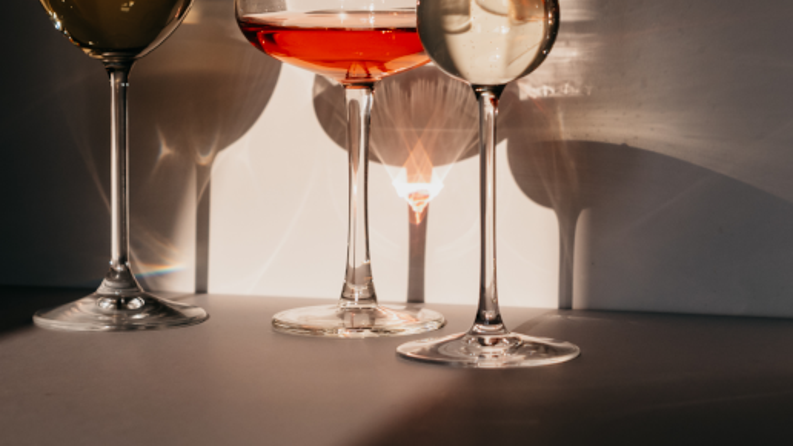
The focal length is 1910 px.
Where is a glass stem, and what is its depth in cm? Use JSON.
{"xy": [489, 214], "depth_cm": 76.1}
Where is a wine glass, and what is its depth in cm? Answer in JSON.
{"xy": [489, 43], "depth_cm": 74.4}
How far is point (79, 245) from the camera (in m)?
0.924
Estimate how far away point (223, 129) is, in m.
0.904
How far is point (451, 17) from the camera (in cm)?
74.4
